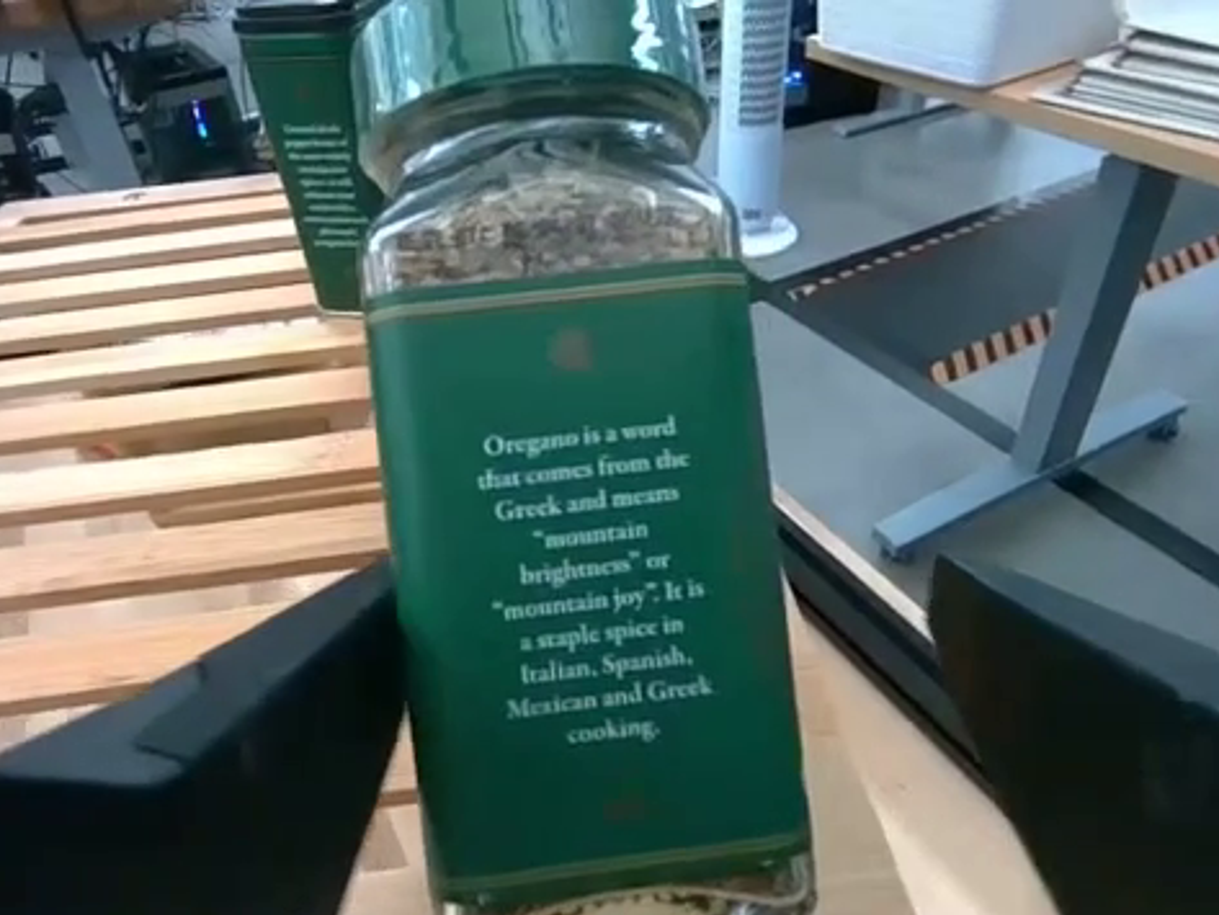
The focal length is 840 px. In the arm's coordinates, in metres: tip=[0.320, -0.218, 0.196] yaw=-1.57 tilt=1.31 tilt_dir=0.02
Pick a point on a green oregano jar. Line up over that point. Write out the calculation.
Green oregano jar: at (563, 465)
Spot straight below the gripper: (678, 606)
Error right in the image ~ -0.012 m
Error up in the image ~ -0.009 m (measured parallel to the ground, though from here the point appears above the landing spot)
Image right, in the arm's axes = (cos(yaw), sin(yaw)) = (cos(-1.57), sin(-1.57)) = (0.001, -1.000)
Image up, in the arm's axes = (-sin(yaw), cos(yaw)) = (1.000, 0.001)
Move = error right * image right + error up * image up = -0.012 * (0.001, -1.000) + (-0.009) * (1.000, 0.001) = (-0.009, 0.012) m
Target = tip + move = (0.320, -0.218) + (-0.009, 0.012) = (0.311, -0.206) m
Distance to move = sqrt((-0.009)**2 + 0.012**2) = 0.015 m
Lined up before moving (within 0.02 m)? 0.015 < 0.02, so yes
